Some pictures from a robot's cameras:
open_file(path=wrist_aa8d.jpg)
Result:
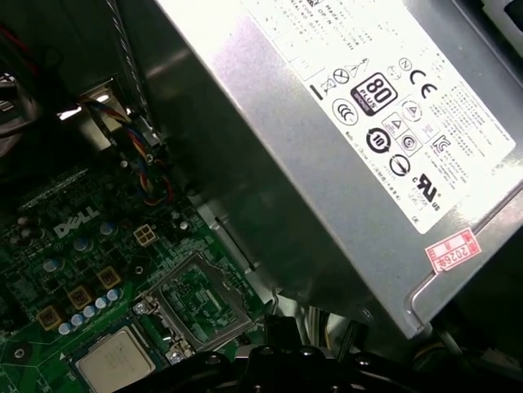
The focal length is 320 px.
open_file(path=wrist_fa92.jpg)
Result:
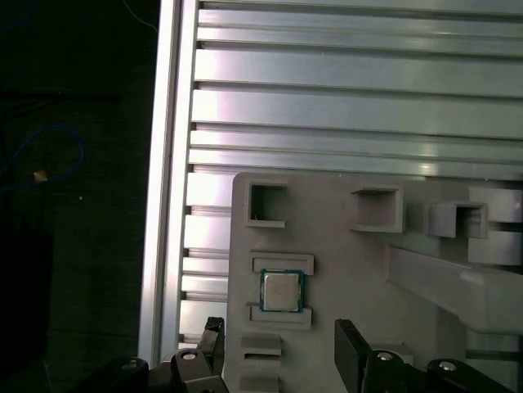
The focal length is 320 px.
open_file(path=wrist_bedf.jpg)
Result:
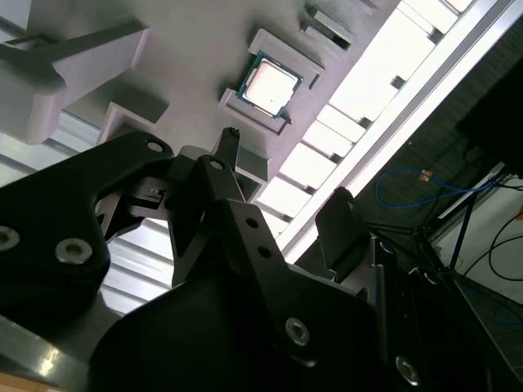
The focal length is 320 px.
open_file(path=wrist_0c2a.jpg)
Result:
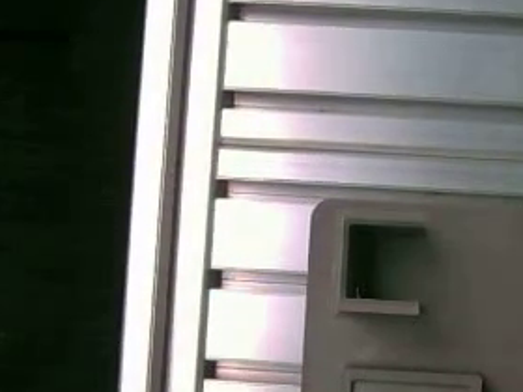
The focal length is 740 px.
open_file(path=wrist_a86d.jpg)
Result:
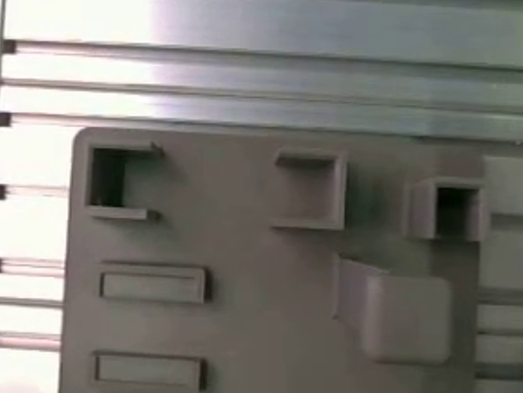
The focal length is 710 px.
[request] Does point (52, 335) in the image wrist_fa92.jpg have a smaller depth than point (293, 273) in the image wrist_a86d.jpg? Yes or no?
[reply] no
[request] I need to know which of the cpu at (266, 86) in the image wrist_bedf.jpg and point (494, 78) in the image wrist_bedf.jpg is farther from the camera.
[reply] point (494, 78) in the image wrist_bedf.jpg
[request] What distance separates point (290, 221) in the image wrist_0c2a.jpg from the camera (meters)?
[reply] roughly 0.328 m
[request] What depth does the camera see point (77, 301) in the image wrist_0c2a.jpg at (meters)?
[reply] roughly 1.233 m
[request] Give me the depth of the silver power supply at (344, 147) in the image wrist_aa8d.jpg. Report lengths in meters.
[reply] roughly 0.080 m
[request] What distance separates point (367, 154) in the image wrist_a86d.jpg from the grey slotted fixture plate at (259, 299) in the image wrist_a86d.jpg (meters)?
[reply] roughly 0.095 m
